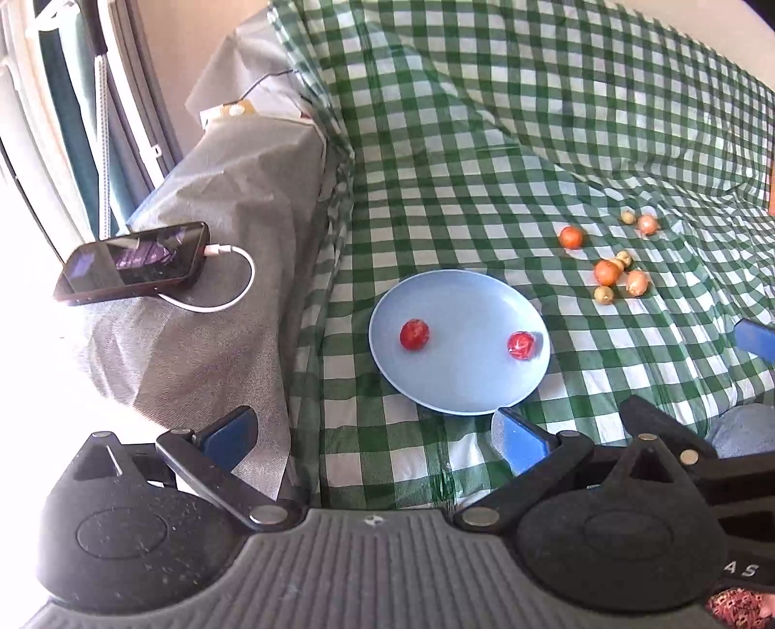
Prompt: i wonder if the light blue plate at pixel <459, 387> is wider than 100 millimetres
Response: Yep

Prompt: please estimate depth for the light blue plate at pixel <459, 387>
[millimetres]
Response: Approximately 353 millimetres

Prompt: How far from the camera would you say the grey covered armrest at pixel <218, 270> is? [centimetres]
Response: Approximately 27.0 centimetres

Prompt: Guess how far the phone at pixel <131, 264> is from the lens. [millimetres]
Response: Approximately 249 millimetres

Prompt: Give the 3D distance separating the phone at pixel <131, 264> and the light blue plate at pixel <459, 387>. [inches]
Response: Approximately 12.9 inches

